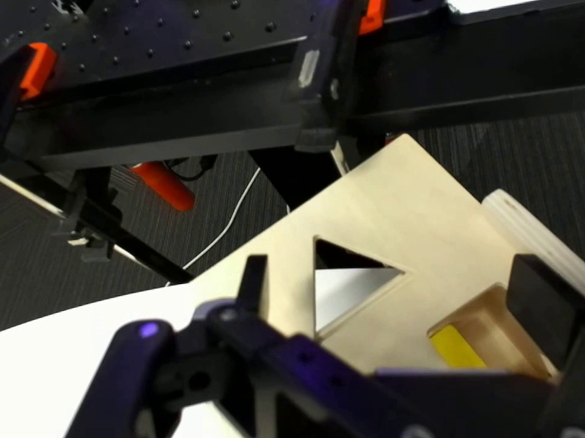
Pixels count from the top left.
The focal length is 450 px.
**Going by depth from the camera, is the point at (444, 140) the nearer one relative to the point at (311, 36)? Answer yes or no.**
no

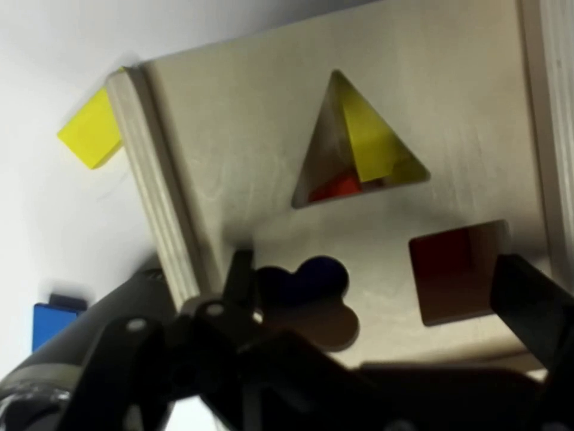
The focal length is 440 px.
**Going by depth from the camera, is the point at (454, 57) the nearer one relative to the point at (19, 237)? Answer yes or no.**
yes

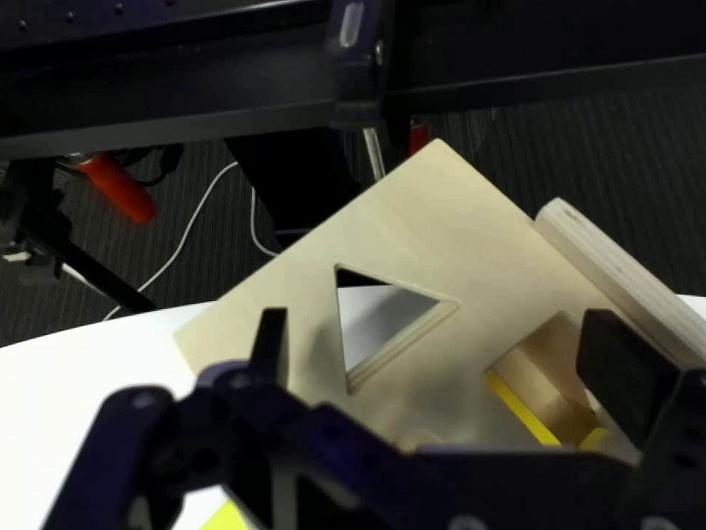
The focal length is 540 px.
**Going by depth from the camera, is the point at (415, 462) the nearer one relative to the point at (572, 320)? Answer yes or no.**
yes

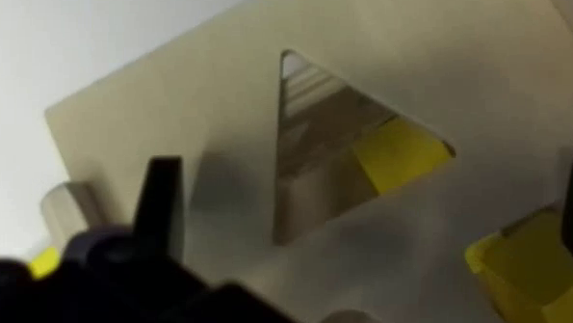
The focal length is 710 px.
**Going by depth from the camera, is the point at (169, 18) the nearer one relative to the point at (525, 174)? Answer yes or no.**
no

